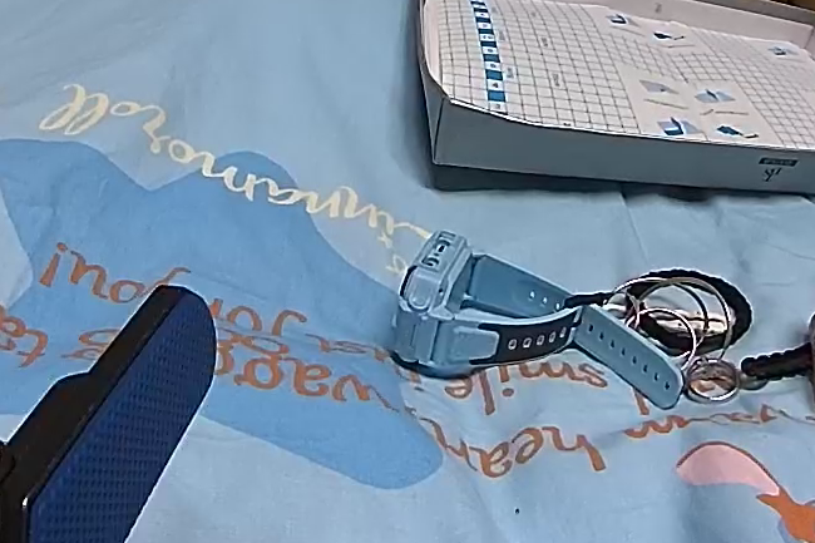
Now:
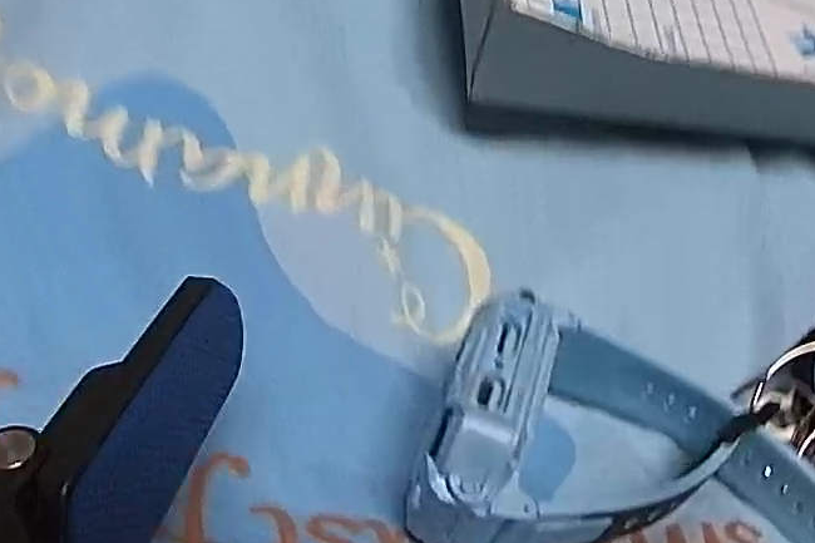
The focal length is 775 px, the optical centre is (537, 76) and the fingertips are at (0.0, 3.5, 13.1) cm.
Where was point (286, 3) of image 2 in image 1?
[323, 115]
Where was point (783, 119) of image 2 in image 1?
[643, 168]
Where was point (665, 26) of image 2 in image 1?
[567, 122]
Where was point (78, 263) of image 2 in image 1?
[217, 228]
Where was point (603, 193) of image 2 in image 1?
[519, 213]
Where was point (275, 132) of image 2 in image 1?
[319, 181]
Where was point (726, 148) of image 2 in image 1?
[604, 190]
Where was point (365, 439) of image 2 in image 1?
[370, 317]
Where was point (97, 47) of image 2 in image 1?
[214, 134]
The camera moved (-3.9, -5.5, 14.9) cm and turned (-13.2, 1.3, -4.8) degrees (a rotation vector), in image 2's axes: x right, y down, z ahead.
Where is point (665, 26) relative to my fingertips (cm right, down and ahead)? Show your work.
Same point in image 1: (567, 122)
Lens distortion: small
Corrected for the turn = (567, 122) rotated by (13.2, -1.3, 4.8) degrees = (553, -56)
Shift in x = 553 - 665 = -112 px
Pixels from centre = 553 - 537 = 16 px
Depth = (focal length * move right - pixels from centre * move ahead) / shift = (775 * (-3.9) - 16 * 14.9) / (-112) = (-3022.5 - 238.4) / (-112) = -3260.9 / (-112) = 29.1 cm
Right of the camera = (x - centre x) * depth / focal length = (665 - 537) * 29.1 / 775 = 4.8 cm
Down from the camera = (y - centre y) * depth / focal length = (26 - 76) * 29.1 / 775 = -1.9 cm
From the fingertips = (right, down, depth) - fingertips = (4.8, -1.9, 29.1) - (0.0, 3.5, 13.1) = (4.8, -5.4, 16.0) cm
Between the fingers? no
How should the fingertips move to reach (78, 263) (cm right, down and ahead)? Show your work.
Same point in image 1: (217, 228)
Lens distortion: significant, but it mostly cancels in the depth
Corrected for the turn = (217, 228) rotated by (13.2, -1.3, 4.8) degrees = (197, 21)
Shift in y = 21 - 263 = -242 px
Pixels from centre = 21 - 76 = -55 px
Depth = (focal length * move down - pixels from centre * move ahead) / shift = (775 * (-5.5) - (-55) * 14.9) / (-242) = (-4262.5 - (-819.5)) / (-242) = -3443 / (-242) = 14.2 cm
Right of the camera ≈ -9.9 cm
Down from the camera ≈ 4.0 cm
From the fingertips = (right, down, depth) - fingertips = (-9.9, 4.0, 14.2) - (0.0, 3.5, 13.1) = (-9.9, 0.5, 1.1) cm
Between the fingers? no
